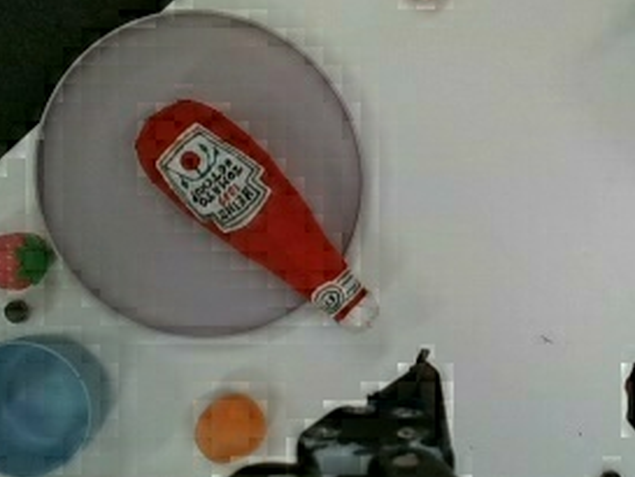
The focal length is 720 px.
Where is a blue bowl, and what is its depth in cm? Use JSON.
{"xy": [22, 403], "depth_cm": 53.3}
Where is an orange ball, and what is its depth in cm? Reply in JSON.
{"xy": [229, 429], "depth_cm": 52.2}
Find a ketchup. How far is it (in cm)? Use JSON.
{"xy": [243, 205], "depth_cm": 48.7}
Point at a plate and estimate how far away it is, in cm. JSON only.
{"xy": [105, 143], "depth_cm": 53.0}
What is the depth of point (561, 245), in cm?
54.5
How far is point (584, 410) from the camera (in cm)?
54.0
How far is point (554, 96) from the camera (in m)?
0.549
